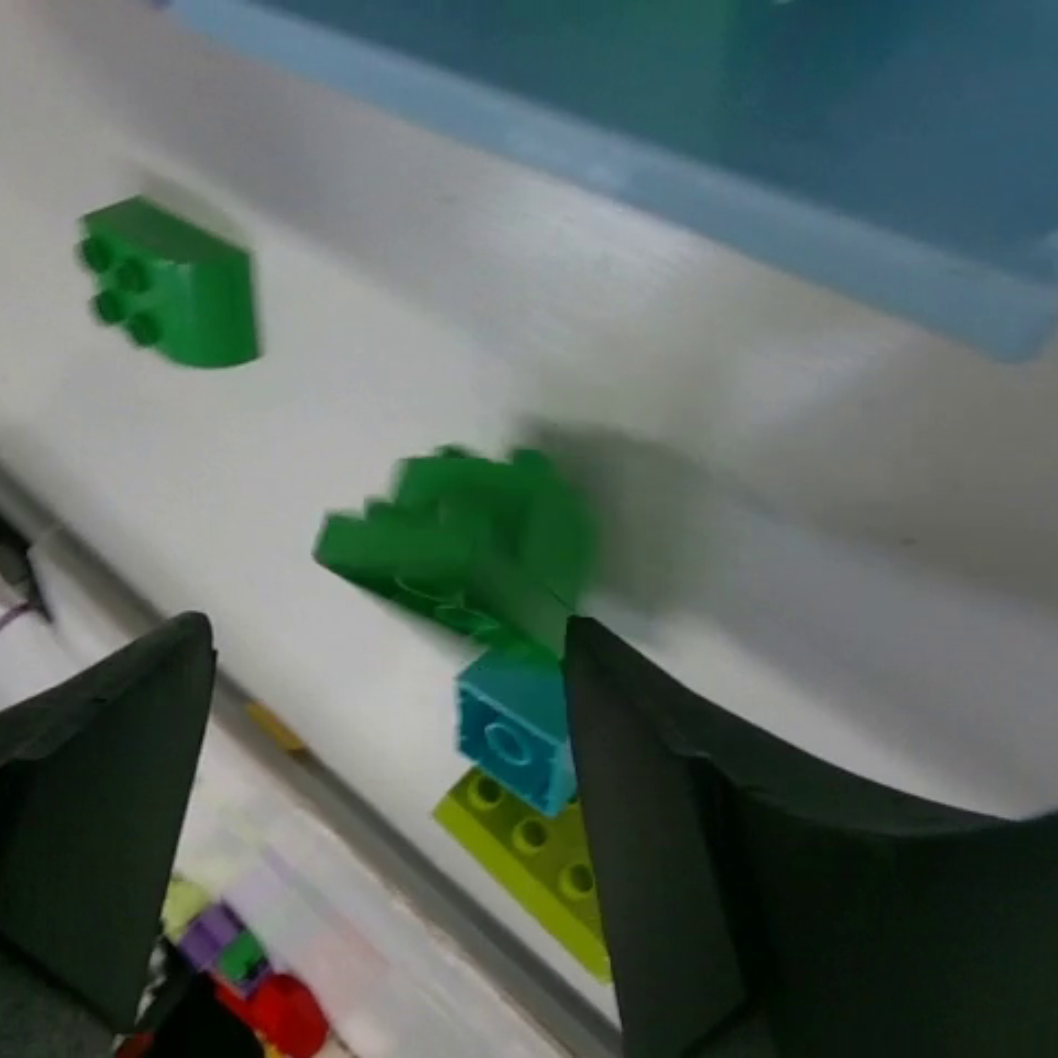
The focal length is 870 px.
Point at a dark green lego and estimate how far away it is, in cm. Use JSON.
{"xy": [479, 545], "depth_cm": 15.1}
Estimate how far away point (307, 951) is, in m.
0.59
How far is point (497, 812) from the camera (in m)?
0.23
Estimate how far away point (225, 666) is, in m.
0.40
